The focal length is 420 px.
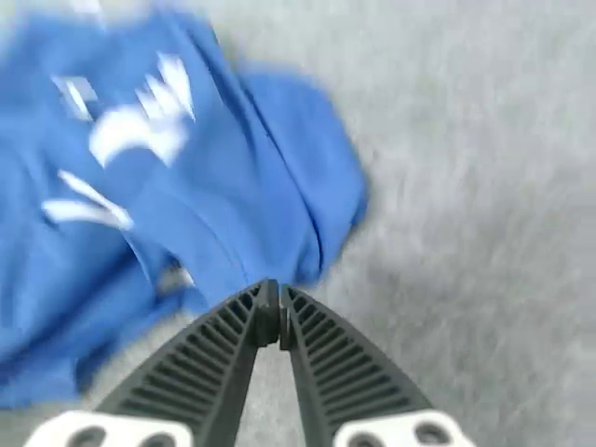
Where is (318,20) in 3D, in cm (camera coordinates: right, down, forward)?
(0.8, -12.8, 26.6)

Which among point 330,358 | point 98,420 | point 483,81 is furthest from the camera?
point 483,81

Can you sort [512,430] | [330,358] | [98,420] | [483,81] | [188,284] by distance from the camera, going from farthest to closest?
[483,81], [188,284], [512,430], [330,358], [98,420]

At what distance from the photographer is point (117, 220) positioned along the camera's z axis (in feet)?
0.647

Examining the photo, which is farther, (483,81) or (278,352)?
(483,81)

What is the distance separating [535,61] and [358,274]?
0.162 meters

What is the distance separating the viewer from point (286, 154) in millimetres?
224

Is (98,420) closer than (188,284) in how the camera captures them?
Yes

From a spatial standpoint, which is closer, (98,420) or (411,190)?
(98,420)

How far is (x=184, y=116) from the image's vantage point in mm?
214

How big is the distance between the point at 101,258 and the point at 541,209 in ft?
0.700

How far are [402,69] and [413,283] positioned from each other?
128 millimetres

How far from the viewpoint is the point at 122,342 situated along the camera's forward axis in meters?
0.201

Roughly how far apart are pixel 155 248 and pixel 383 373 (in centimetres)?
13.9

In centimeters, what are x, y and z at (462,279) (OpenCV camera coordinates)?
(7.5, 2.7, 20.2)

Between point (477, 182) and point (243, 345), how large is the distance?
16.3 cm

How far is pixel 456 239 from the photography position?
0.209m

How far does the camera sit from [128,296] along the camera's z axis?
0.197 metres

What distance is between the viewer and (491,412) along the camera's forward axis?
0.180 m

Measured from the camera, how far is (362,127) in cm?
23.6

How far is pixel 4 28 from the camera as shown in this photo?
29.0 centimetres

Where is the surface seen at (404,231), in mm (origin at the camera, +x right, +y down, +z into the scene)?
(50, 4, 213)

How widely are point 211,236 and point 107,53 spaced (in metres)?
0.125
